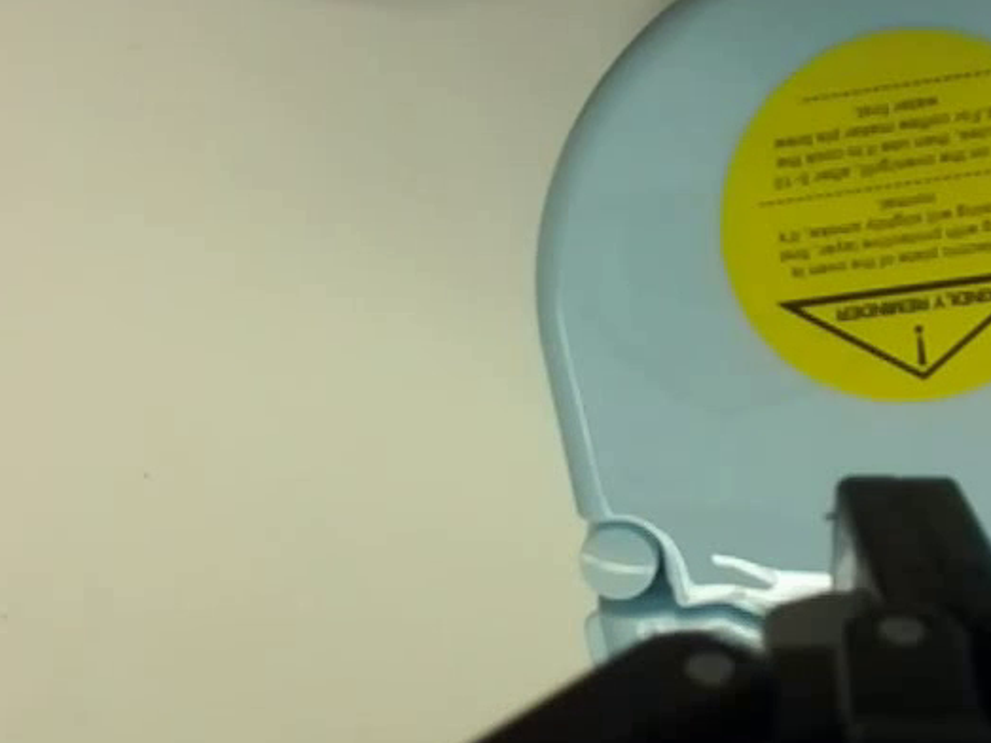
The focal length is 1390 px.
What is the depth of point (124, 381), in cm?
48.4
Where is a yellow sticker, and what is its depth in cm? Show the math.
Position in the image: (910, 194)
Opposite edges: (911, 31), (911, 398)
Span in the image = 398 - 31 = 367 px
True span ≈ 6.3 cm
Distance = focal length * true span / span in the image = 1390 * 6.3 / 367 = 23.9 cm
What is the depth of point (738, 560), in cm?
26.1
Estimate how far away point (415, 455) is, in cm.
48.6
